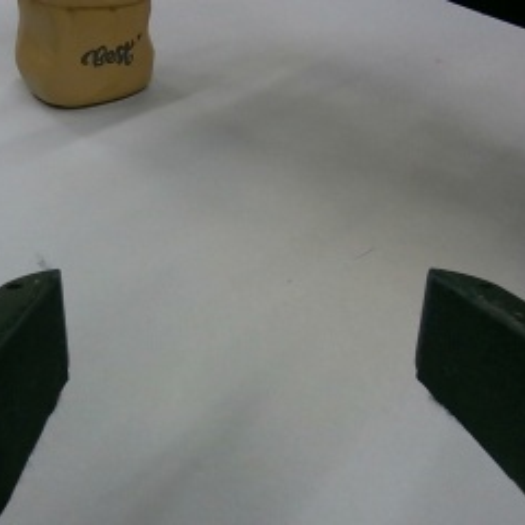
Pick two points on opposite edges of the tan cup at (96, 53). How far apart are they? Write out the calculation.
Actual span ≈ 8.0 cm
Opposite edges: (16, 53), (152, 53)
Apparent span = 152 − 16 = 136 px
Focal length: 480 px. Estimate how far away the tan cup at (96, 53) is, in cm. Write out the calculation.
Distance from the camera = focal length × actual span / apparent span = 480 × 8.0 / 136 = 28.2 cm
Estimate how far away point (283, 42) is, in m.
0.392
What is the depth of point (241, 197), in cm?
25.0
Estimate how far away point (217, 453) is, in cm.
15.8
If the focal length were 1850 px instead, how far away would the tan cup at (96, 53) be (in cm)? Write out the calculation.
Distance from the camera = focal length × actual span / apparent span = 1850 × 8.0 / 136 = 108.8 cm
